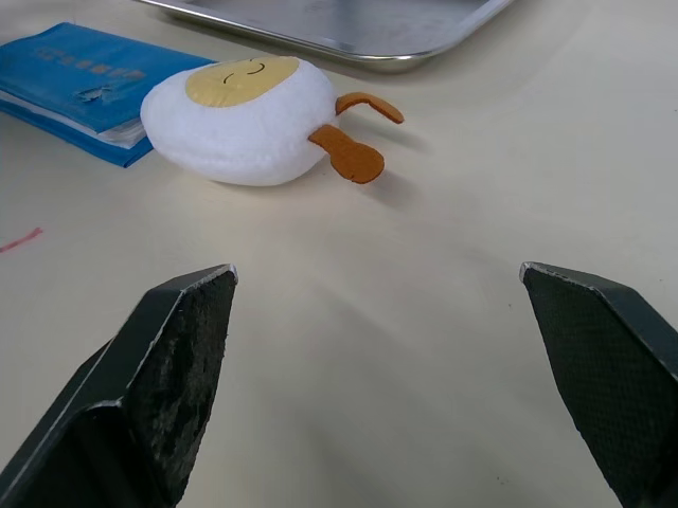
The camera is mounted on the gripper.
**Determine whether the surface at (348, 334) is located at a distance greater than 9 centimeters from the camera. (yes/no)**
yes

**If I'm looking through this camera, how far away is the surface at (129, 137)?**
22.4 centimeters

**how much further back is the surface at (143, 78) compared to the surface at (23, 237)**
7.5 centimeters

**Tell me the distance between the camera and the surface at (267, 484).**
9.9 centimeters

**How far does the camera sit from the surface at (605, 391)?**
7.1 centimeters

**I want to know how far the surface at (586, 345) is from the camera.**
7.6 centimeters

**Next, the distance between the surface at (143, 78) and the surface at (267, 484).**
25.2 centimeters

